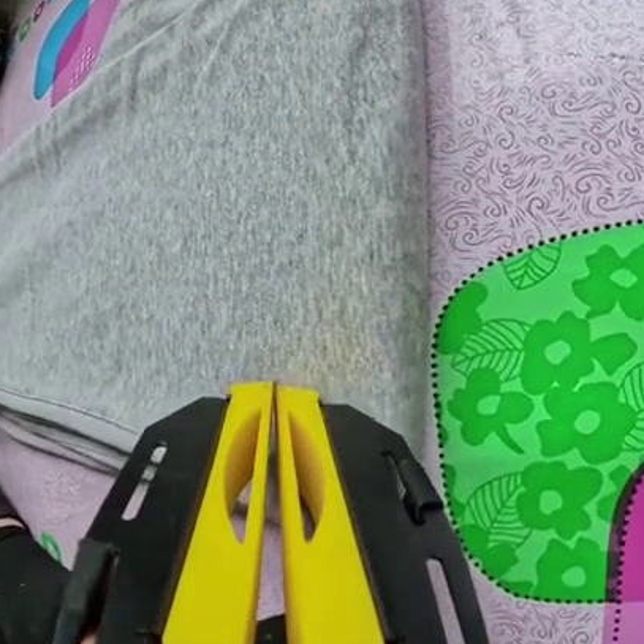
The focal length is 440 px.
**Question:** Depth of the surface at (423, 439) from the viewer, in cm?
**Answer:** The depth is 17.3 cm.

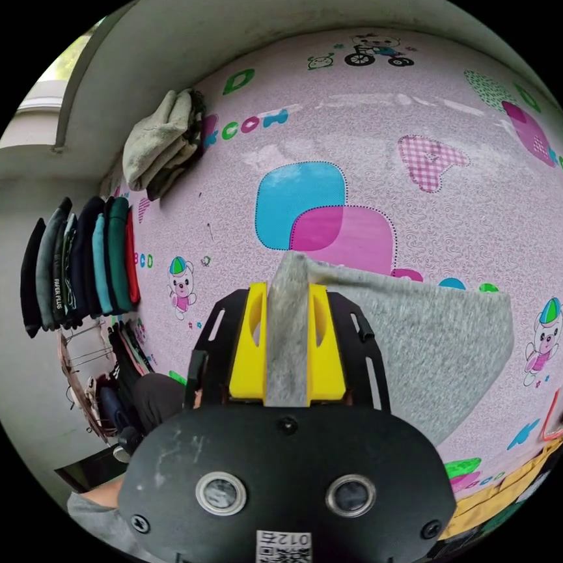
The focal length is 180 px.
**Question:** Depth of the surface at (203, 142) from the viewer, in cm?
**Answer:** The depth is 33.8 cm.

